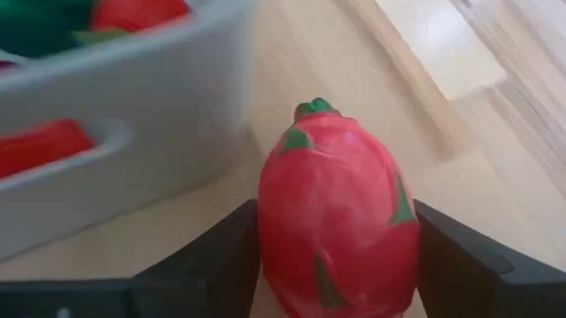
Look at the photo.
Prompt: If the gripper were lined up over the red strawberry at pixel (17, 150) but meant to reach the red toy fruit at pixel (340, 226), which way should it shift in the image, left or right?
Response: right

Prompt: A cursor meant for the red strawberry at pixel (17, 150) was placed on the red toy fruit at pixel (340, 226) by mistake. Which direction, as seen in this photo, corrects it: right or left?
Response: left

